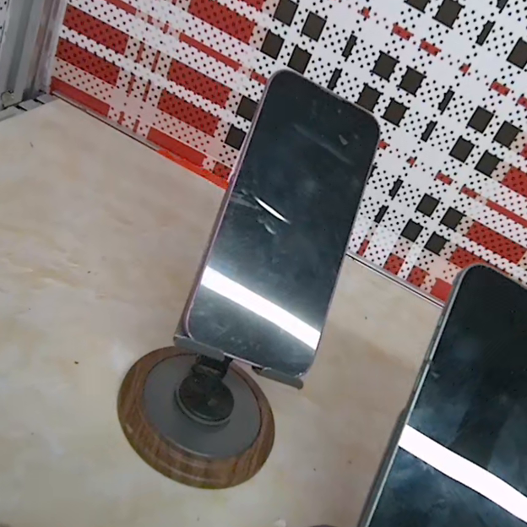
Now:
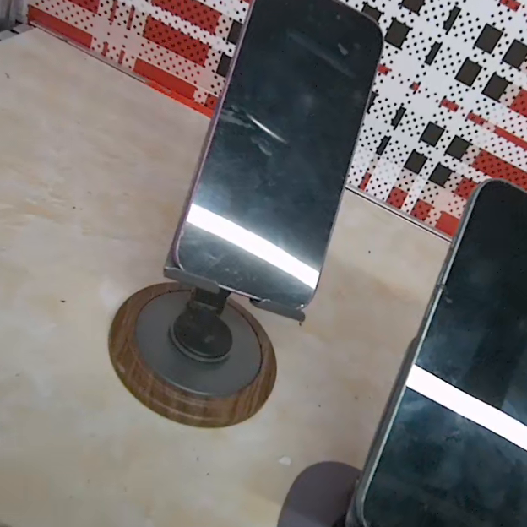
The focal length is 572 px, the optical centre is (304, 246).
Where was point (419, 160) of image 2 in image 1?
[415, 228]
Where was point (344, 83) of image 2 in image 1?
[344, 170]
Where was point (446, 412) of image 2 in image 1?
[432, 480]
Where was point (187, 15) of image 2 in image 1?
[200, 90]
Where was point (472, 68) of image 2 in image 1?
[465, 146]
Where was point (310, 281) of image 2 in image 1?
[309, 351]
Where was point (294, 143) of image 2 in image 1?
[297, 223]
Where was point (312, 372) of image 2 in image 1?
[309, 435]
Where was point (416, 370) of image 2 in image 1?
[405, 440]
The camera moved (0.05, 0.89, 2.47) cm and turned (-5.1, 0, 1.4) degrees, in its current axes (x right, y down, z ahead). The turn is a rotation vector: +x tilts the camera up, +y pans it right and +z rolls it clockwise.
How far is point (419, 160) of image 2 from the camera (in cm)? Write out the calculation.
Same point in image 1: (415, 228)
Lens distortion: small, but non-square pixels can throw off triangulation
Estimated depth ≈ 61.7 cm
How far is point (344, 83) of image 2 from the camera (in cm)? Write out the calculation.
Same point in image 1: (344, 170)
Lens distortion: small, but non-square pixels can throw off triangulation
Estimated depth ≈ 29.0 cm
